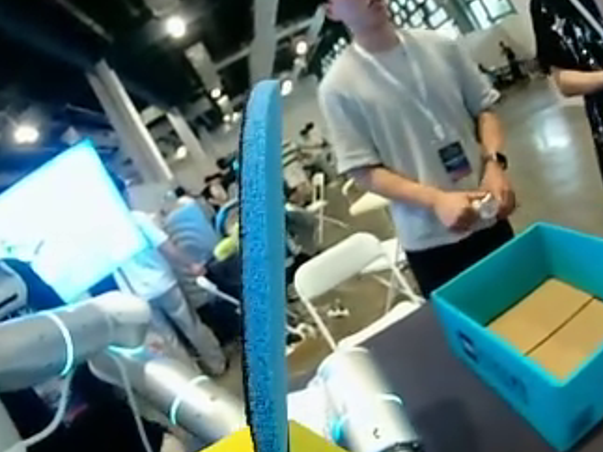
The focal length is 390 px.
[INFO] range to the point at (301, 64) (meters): 6.86
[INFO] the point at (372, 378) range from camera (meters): 0.51
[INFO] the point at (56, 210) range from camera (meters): 1.62
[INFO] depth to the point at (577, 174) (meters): 2.91
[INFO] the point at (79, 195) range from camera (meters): 1.68
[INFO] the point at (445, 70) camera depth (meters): 1.03
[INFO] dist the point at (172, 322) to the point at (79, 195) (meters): 1.56
